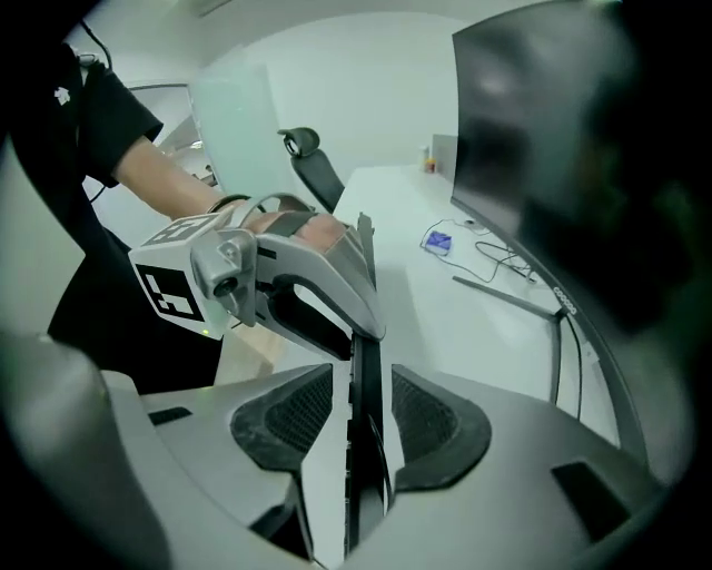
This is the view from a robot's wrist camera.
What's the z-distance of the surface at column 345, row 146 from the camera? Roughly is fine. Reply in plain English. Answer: Approximately 156cm.
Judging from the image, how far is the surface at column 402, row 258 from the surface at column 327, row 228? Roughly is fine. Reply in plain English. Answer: That's roughly 30cm.
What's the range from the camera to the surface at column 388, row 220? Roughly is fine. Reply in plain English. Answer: Maybe 52cm.
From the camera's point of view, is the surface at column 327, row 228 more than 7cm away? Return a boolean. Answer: true
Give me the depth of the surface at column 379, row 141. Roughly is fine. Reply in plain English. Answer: It's 150cm away.
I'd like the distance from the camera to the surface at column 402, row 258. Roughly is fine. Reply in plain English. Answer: Looks like 38cm.
